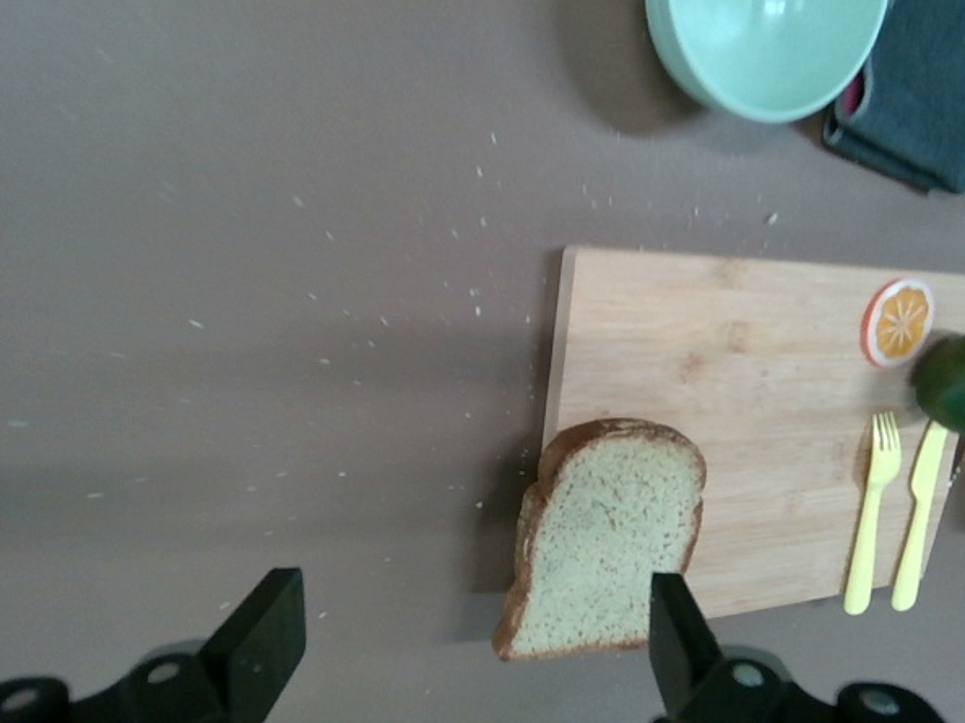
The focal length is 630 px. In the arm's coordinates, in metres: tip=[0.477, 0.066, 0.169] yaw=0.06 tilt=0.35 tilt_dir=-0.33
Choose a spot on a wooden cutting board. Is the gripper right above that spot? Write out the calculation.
Wooden cutting board: pixel (762, 377)
Spot straight below the gripper: (392, 402)
Error right in the image ≈ 0.219 m
Error up in the image ≈ -0.005 m, after correcting for the viewing angle (in raw pixels, the point is above the landing spot)
Image right, in the arm's axes = (cos(yaw), sin(yaw)) = (cos(0.06), sin(0.06)) = (0.998, 0.060)
Image up, in the arm's axes = (-sin(yaw), cos(yaw)) = (-0.060, 0.998)
Move = error right × image right + error up × image up = 0.219 × (0.998, 0.060) + (-0.005) × (-0.060, 0.998) = (0.219, 0.008) m
Target = tip + move = (0.477, 0.066) + (0.219, 0.008) = (0.696, 0.074) m
Length of the move = √(0.219² + 0.008²) = 0.219 m
Lined up (within 0.02 m)? 0.219 ≥ 0.02, so no
